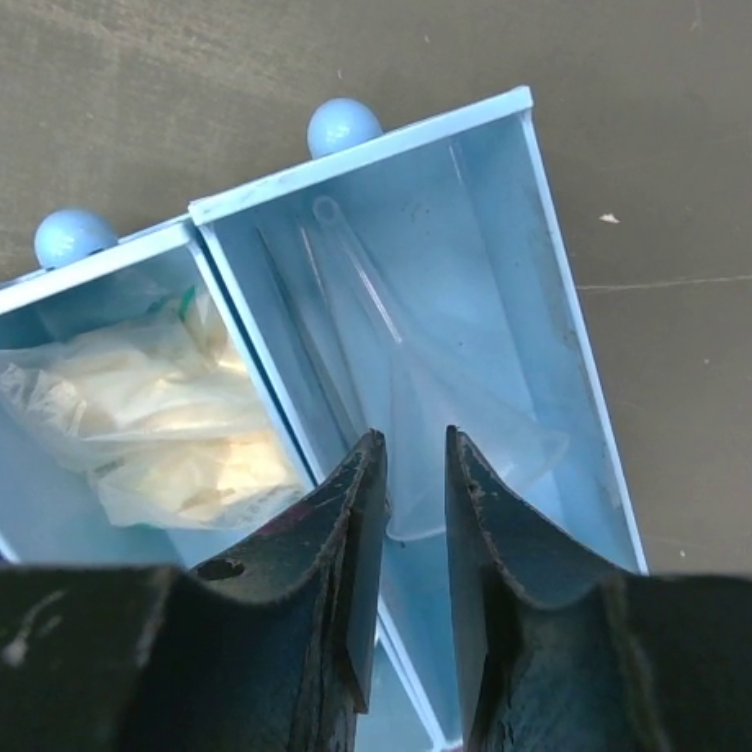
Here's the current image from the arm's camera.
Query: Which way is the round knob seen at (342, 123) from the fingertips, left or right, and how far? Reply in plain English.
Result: Estimate: 1.8cm to the left.
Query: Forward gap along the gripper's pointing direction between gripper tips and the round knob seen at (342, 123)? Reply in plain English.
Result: Roughly 6.6cm.
